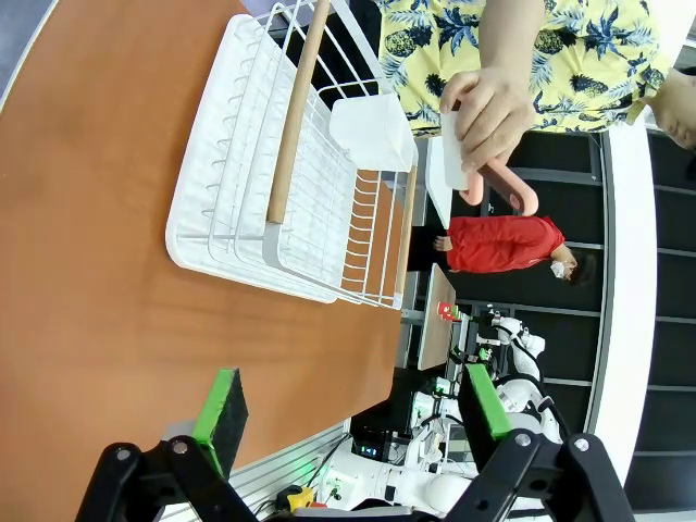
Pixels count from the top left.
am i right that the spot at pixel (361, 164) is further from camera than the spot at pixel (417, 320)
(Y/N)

N

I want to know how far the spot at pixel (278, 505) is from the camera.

0.762 m

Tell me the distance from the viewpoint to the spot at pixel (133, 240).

0.323 m

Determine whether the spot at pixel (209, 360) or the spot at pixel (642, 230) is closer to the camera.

the spot at pixel (209, 360)

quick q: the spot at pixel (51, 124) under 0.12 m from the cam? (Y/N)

N

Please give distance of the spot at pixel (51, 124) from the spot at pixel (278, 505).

0.838 m

